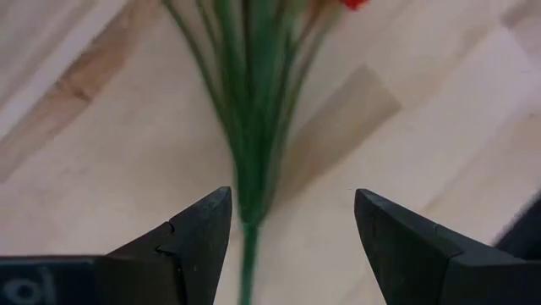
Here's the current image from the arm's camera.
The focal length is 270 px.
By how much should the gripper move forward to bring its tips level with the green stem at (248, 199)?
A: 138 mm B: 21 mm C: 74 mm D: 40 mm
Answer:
B
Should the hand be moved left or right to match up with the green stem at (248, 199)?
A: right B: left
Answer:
B
